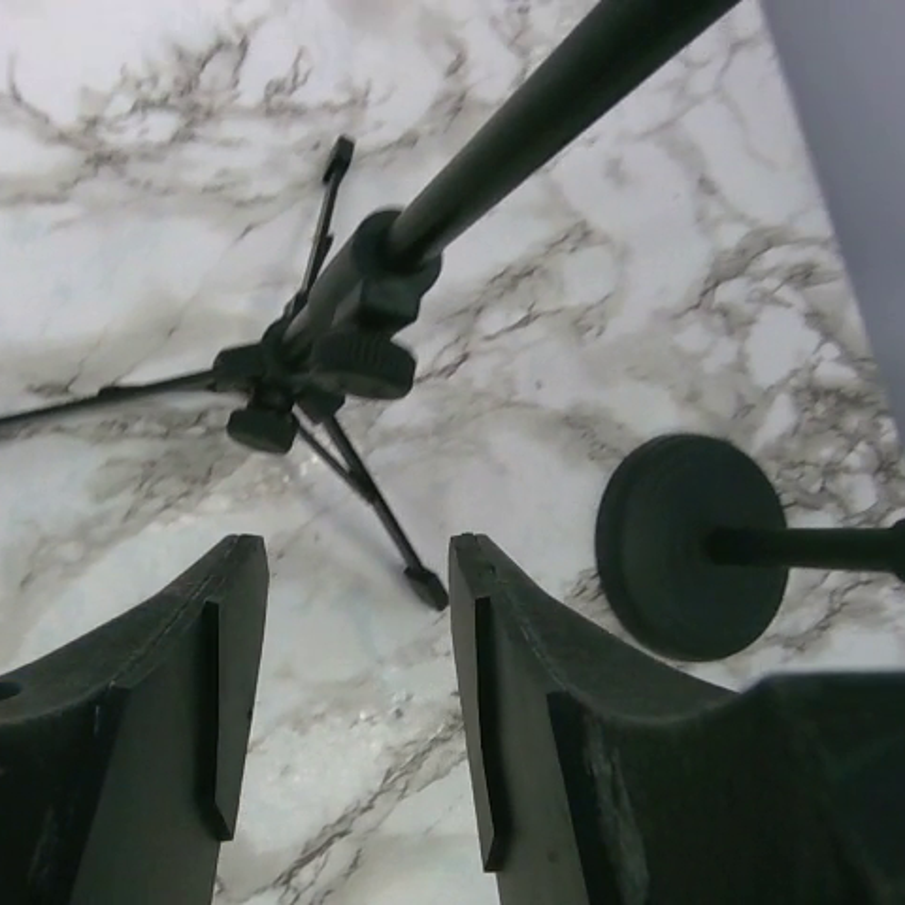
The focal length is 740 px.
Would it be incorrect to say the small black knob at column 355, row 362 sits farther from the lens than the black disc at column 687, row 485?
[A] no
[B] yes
[B] yes
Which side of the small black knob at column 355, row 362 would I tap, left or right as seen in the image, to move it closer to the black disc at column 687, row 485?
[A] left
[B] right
[A] left
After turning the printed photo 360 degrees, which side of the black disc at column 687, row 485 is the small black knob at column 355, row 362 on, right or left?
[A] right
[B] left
[B] left
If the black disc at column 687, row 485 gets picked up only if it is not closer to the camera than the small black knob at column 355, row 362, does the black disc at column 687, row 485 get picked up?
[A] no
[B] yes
[B] yes
